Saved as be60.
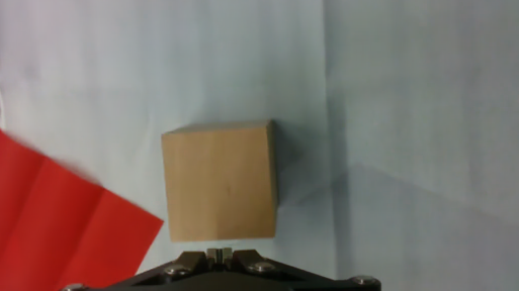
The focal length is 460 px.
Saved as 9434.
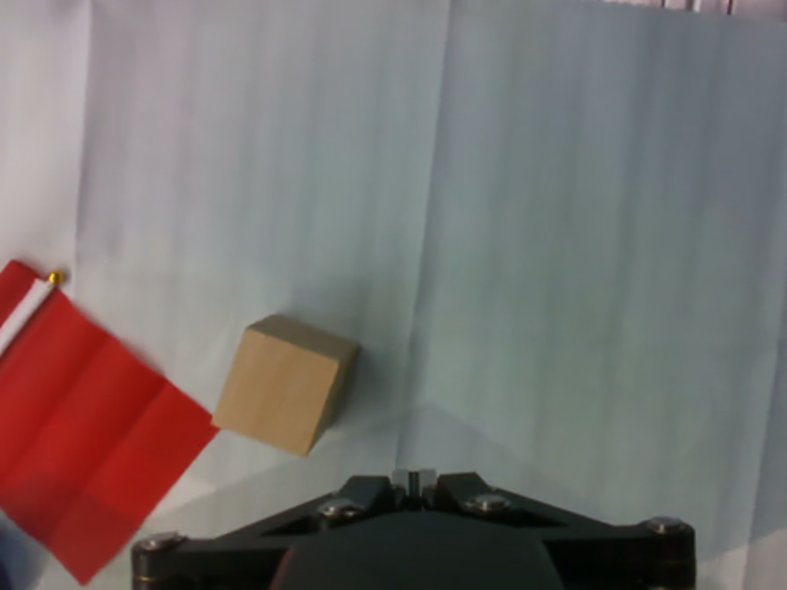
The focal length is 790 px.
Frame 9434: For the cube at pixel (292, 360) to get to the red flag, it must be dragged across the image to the left.
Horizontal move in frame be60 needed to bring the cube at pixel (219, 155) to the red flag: left.
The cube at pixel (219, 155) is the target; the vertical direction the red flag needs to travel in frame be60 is up.
